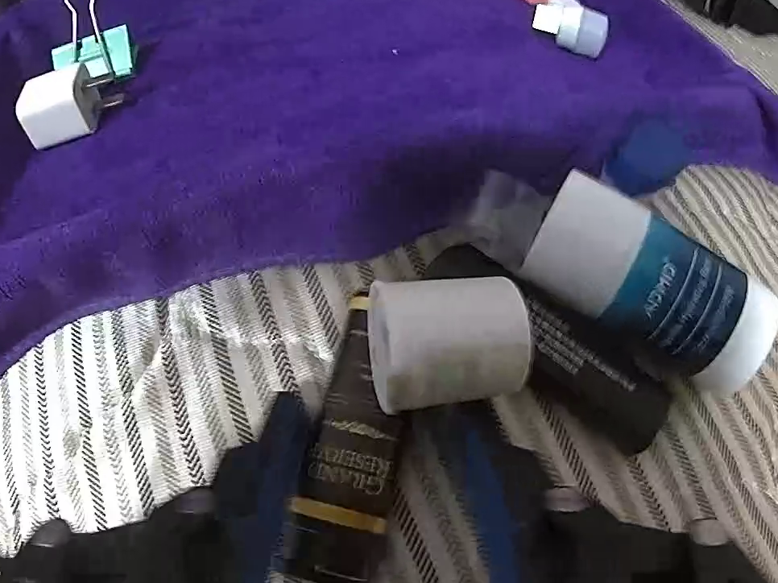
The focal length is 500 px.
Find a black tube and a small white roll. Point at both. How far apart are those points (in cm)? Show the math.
Black tube: at (589, 374), depth ~ 12.1 cm
Small white roll: at (448, 346), depth ~ 10.1 cm
Gap in the image plane ~ 4.3 cm
Depth gap = 12.1 - 10.1 = 2.0 cm
Total distance = sqrt(gap in the image plane**2 + depth gap**2) = sqrt(4.3**2 + 2.0**2) = 4.7 cm
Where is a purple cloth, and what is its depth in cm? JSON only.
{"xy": [307, 109], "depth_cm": 18.1}
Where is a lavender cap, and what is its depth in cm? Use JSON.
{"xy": [577, 26], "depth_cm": 19.3}
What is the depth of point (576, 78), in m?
0.197
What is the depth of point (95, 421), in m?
0.124
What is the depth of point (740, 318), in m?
0.105
